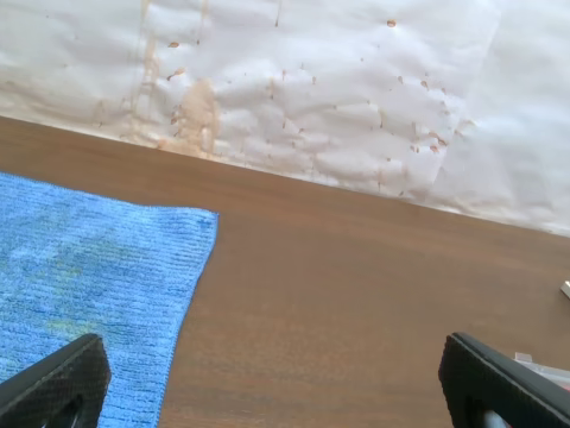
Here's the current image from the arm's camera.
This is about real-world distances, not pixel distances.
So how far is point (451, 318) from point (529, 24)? A straight line from point (451, 318) to point (529, 24) would be 42 cm long.
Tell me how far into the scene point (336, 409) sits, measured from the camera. The z-distance from the camera to point (336, 409) is 28 cm.
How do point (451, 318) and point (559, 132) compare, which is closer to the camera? Out of point (451, 318) and point (559, 132), closest to the camera is point (451, 318).
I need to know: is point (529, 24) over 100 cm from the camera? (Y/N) N
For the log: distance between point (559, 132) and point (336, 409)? The segment joining point (559, 132) and point (336, 409) has a length of 57 cm.
